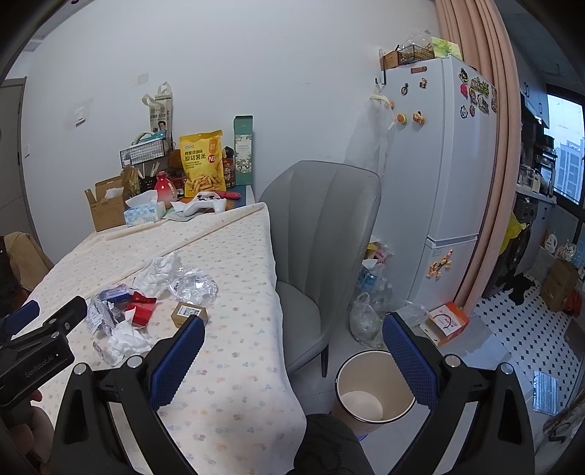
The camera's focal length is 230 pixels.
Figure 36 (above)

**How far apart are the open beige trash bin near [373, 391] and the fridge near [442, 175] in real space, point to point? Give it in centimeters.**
About 89.6 centimetres.

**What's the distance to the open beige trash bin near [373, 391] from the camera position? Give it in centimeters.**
About 65.6 centimetres.

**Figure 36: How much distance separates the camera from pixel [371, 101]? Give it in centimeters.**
About 101.0 centimetres.

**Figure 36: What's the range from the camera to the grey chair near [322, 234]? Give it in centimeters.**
About 72.0 centimetres.

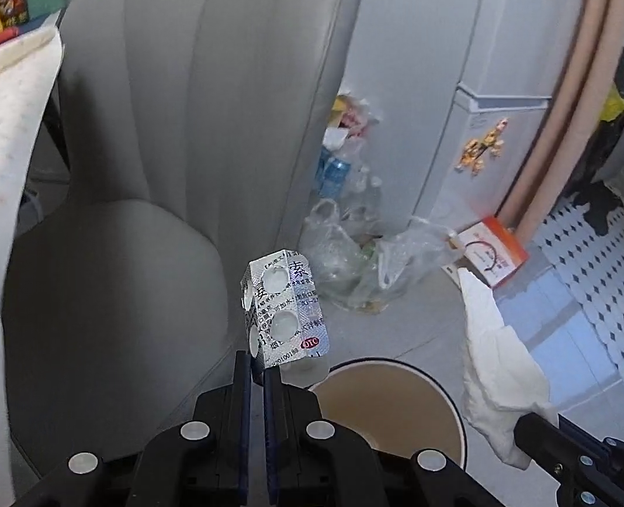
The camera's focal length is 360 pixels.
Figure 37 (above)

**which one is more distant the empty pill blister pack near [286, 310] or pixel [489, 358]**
Pixel [489, 358].

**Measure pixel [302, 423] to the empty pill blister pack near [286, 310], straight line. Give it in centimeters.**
About 4.3 centimetres.

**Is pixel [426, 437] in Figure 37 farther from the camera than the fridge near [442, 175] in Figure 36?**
No.

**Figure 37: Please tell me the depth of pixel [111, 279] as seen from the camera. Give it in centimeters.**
About 44.4 centimetres.

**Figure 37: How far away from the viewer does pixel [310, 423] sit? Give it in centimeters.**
About 8.1 centimetres.

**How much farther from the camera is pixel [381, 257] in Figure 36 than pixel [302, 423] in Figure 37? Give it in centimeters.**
116.2 centimetres.

